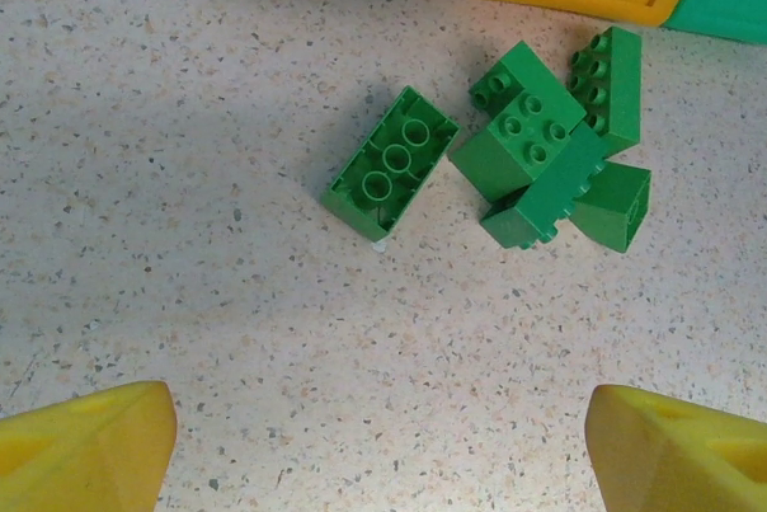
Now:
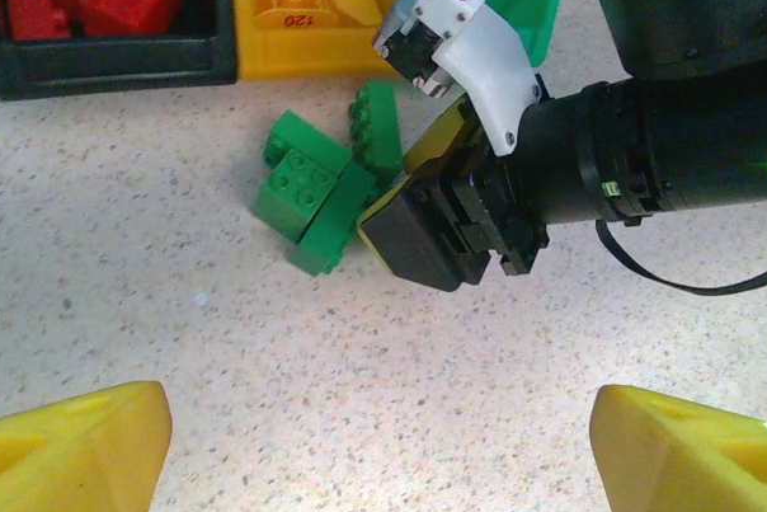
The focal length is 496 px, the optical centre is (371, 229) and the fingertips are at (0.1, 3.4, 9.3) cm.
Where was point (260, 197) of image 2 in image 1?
[474, 139]
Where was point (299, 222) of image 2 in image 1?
[517, 180]
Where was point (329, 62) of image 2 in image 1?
out of view
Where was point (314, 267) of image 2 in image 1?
[508, 237]
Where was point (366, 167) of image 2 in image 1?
[597, 132]
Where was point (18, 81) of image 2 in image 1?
out of view
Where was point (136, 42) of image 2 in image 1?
out of view
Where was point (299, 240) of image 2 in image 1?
[506, 200]
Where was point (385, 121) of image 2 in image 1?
[627, 80]
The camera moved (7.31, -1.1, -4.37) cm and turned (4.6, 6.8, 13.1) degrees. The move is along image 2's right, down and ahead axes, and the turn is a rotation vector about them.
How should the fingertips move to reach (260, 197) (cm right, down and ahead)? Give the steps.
In image 1: (474, 139)
Lens distortion: small
Without the rotation = (474, 139) rotated by (-4.6, -6.8, -13.1) degrees = (396, 167)
Shift in x = 396 - 260 = 136 px
Pixels from centre = 396 - 371 = 25 px
Depth = (focal length × move right - pixels from centre × move ahead) / shift = (496 × 7.31 - 25 × (-4.37)) / 136 = (3625.76 - (-109.25)) / 136 = 3735.01 / 136 = 27.5 cm
Right of the camera = (x - centre x) × depth / focal length = (260 - 371) × 27.5 / 496 = -6.2 cm
Down from the camera = (y - centre y) × depth / focal length = (197 - 229) × 27.5 / 496 = -1.8 cm
Offset = (right, down, depth) - fingertips = (-6.2, -1.8, 27.5) - (0.1, 3.4, 9.3) = (-6.3, -5.2, 18.2) cm
Would closing now pinch that exact spot? no
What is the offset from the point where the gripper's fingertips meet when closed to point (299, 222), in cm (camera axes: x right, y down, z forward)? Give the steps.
In image 1: (517, 180)
Lens distortion: small
Without the rotation = (517, 180) rotated by (-4.6, -6.8, -13.1) degrees = (445, 196)
Shift in x = 445 - 299 = 146 px
Pixels from centre = 445 - 371 = 74 px
Depth = (focal length × move right - pixels from centre × move ahead) / shift = (496 × 7.31 - 74 × (-4.37)) / 146 = (3625.76 - (-323.38)) / 146 = 3949.14 / 146 = 27.0 cm
Right of the camera = (x - centre x) × depth / focal length = (299 - 371) × 27.0 / 496 = -3.9 cm
Down from the camera = (y - centre y) × depth / focal length = (222 - 229) × 27.0 / 496 = -0.4 cm
Offset = (right, down, depth) - fingertips = (-3.9, -0.4, 27.0) - (0.1, 3.4, 9.3) = (-4.0, -3.8, 17.7) cm
Would closing now pinch that exact spot? no
